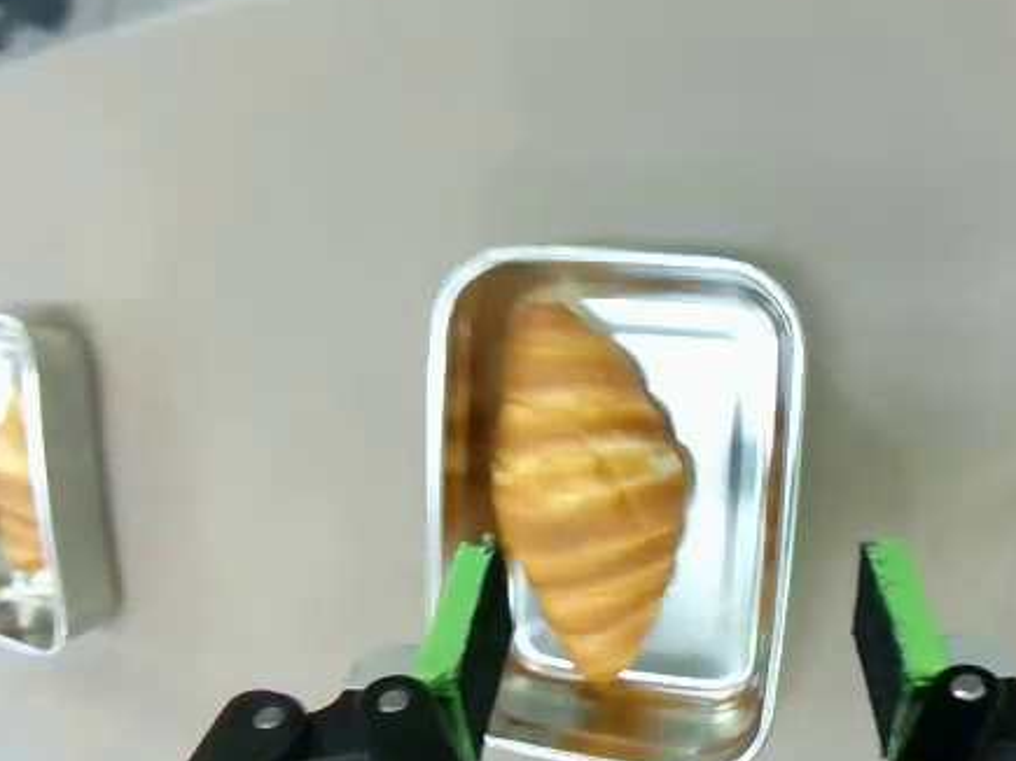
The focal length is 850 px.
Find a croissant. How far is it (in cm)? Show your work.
Location: (582, 482)
Edge pixels: (491, 487), (690, 487)
Apparent span = 690 - 491 = 199 px
True span: about 7.3 cm
Depth = focal length * true span / apparent span = 850 * 7.3 / 199 = 31.2 cm
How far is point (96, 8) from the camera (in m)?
1.493
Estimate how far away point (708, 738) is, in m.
0.296
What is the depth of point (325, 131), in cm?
36.1
